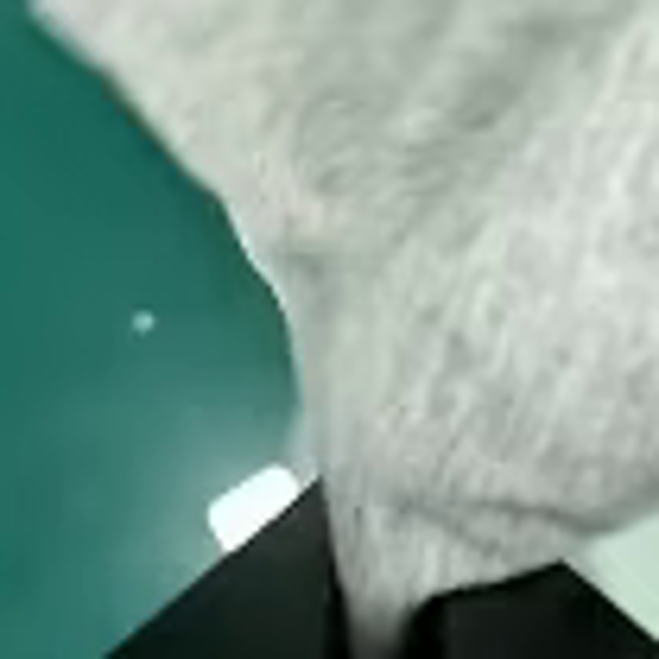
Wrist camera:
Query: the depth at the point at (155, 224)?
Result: About 381 millimetres.
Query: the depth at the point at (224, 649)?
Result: About 119 millimetres.
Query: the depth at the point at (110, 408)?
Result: About 385 millimetres.
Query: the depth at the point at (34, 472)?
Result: About 390 millimetres.
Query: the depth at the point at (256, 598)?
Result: About 129 millimetres.
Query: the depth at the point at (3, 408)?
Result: About 392 millimetres.
